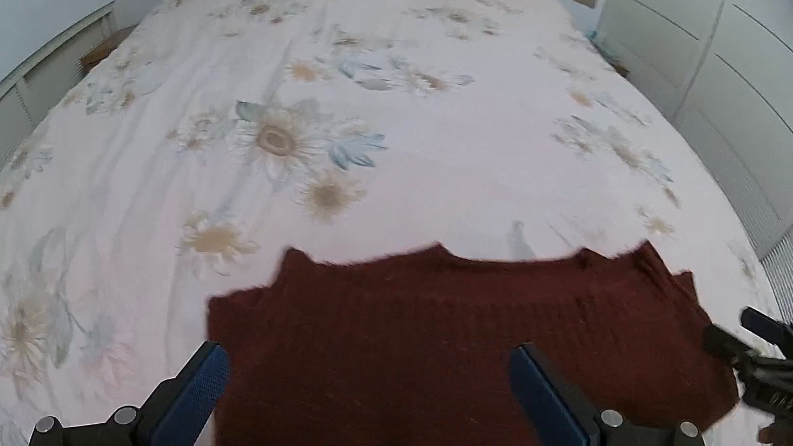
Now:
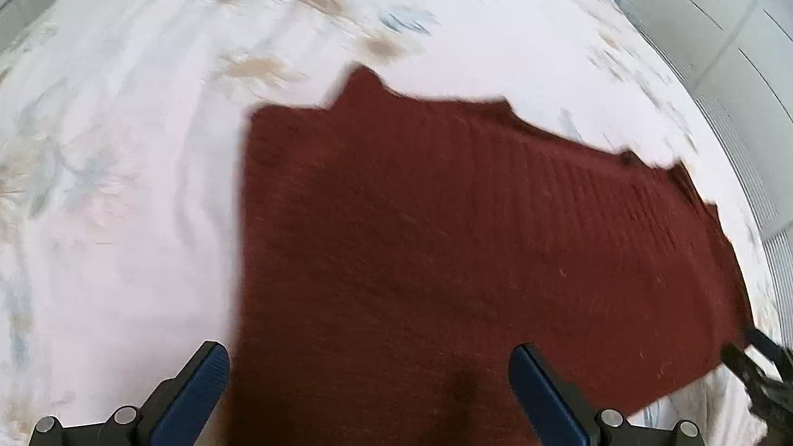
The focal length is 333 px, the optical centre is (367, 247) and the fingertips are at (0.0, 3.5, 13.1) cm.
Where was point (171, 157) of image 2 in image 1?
[159, 332]
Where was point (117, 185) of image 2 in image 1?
[121, 353]
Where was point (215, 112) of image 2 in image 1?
[186, 291]
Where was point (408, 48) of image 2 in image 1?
[351, 193]
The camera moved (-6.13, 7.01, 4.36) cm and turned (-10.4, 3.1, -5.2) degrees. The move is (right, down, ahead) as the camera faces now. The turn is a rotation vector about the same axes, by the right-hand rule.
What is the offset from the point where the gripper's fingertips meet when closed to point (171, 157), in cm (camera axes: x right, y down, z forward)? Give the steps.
Same point in image 1: (159, 332)
Lens distortion: too large to triangulate
Depth ~ 18.6 cm
Right of the camera ~ -12.9 cm
Down from the camera ~ -5.9 cm
From the fingertips = (right, down, depth) - fingertips = (-12.9, -5.9, 18.6) - (0.0, 3.5, 13.1) = (-12.9, -9.4, 5.5) cm
Between the fingers? no
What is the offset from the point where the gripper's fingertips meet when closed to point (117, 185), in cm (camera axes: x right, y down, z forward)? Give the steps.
Same point in image 1: (121, 353)
Lens distortion: too large to triangulate
Depth ~ 17.1 cm
Right of the camera ~ -16.6 cm
Down from the camera ~ -4.1 cm
From the fingertips = (right, down, depth) - fingertips = (-16.6, -4.1, 17.1) - (0.0, 3.5, 13.1) = (-16.6, -7.6, 4.0) cm
Between the fingers? no
